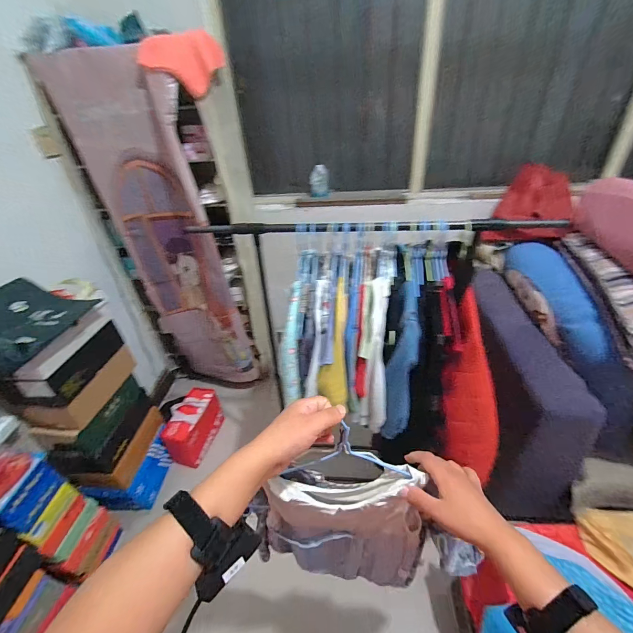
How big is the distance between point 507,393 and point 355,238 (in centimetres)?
85.9

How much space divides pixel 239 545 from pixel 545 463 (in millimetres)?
1200

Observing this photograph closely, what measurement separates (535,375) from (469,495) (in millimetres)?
891

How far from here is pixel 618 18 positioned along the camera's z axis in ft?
3.945

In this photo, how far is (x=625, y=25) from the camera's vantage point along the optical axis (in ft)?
3.954

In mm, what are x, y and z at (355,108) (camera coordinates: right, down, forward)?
(181, -977, 1514)

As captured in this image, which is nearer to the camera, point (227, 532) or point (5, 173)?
point (227, 532)

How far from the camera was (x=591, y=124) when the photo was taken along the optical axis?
1395 millimetres

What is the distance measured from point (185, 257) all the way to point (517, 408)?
4.932ft

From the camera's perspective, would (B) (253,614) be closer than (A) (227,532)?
No

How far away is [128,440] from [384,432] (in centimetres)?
106.8

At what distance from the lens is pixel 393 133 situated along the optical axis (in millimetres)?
1512

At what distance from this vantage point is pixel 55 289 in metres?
1.172

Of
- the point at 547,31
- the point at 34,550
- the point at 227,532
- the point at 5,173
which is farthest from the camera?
the point at 547,31

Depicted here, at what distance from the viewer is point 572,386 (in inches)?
39.45

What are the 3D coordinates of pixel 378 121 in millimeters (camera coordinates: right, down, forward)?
(293, -917, 1517)

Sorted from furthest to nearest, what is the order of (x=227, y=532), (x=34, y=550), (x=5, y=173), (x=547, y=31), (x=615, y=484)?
(x=547, y=31)
(x=5, y=173)
(x=615, y=484)
(x=34, y=550)
(x=227, y=532)

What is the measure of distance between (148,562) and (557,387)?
3.950 ft

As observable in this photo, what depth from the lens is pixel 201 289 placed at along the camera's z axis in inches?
62.01

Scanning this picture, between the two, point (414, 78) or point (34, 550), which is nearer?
point (34, 550)

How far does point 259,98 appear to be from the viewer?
155.8 cm

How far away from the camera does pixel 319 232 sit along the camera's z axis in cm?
82.3

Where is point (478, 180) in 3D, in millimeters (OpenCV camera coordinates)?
(849, -714, 1690)
